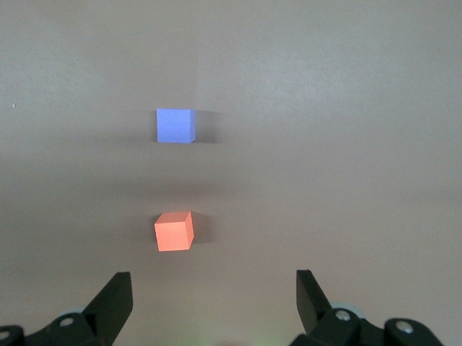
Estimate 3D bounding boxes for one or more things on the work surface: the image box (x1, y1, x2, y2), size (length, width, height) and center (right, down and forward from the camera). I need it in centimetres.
- orange cube: [154, 211, 194, 252], [6.8, 6.8, 5.9], [-11.2, 11.4, 57.9] cm

